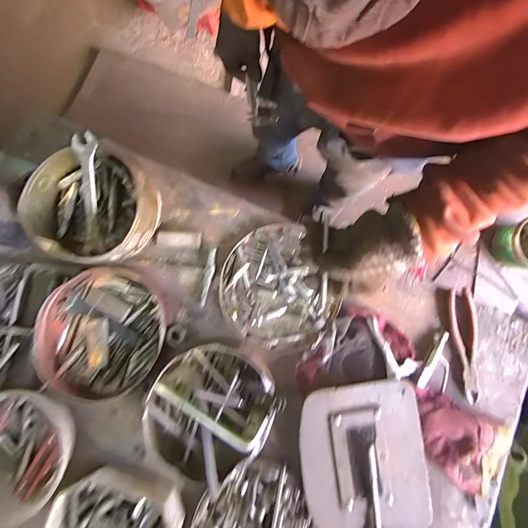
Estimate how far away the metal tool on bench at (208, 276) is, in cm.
56.5
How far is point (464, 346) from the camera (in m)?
0.530
